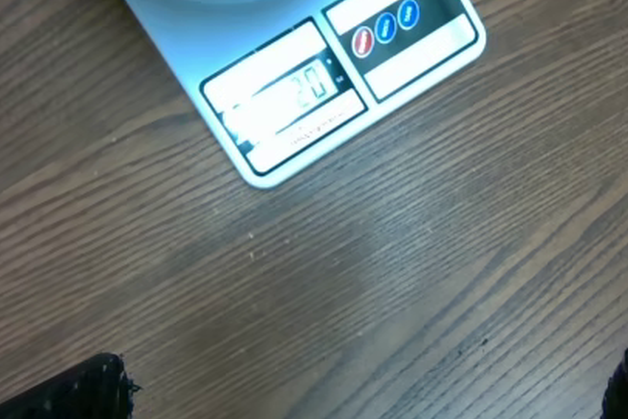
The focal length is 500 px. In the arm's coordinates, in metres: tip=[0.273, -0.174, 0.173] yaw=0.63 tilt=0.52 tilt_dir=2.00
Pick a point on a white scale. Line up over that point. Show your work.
White scale: at (300, 53)
Spot straight below the gripper: (336, 284)
Gap right in the picture ≈ -0.020 m
Gap up in the picture ≈ 0.120 m
Picture right, in the arm's axes = (cos(yaw), sin(yaw)) = (cos(0.63), sin(0.63)) = (0.808, 0.589)
Picture up, in the arm's axes = (-sin(yaw), cos(yaw)) = (-0.589, 0.808)
Move = gap right × picture right + gap up × picture up = -0.020 × (0.808, 0.589) + 0.120 × (-0.589, 0.808) = (-0.087, 0.085) m
New position = tip + move = (0.273, -0.174) + (-0.087, 0.085) = (0.186, -0.089) m
Length of the move = √((-0.087)² + 0.085²) = 0.122 m
Lined up to begin with (within 0.02 m)? 0.122 ≥ 0.02, so no
